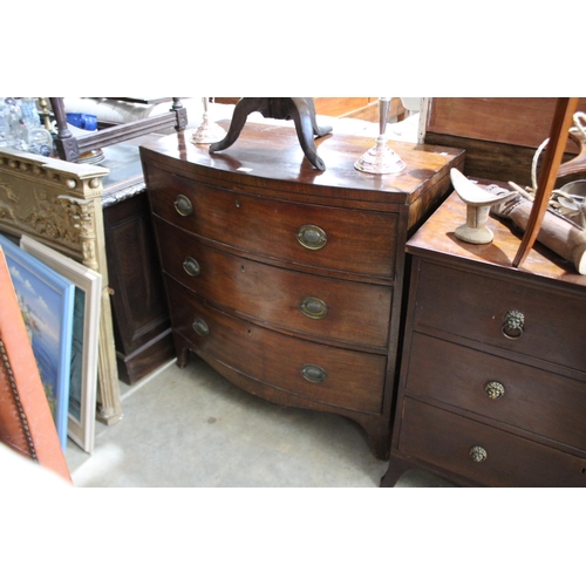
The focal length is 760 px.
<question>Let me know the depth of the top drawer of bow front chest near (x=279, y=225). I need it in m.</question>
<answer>2.204</answer>
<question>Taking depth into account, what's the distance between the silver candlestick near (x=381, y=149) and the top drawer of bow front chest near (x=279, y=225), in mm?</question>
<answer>364</answer>
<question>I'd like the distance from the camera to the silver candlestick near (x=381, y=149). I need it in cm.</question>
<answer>217.0</answer>
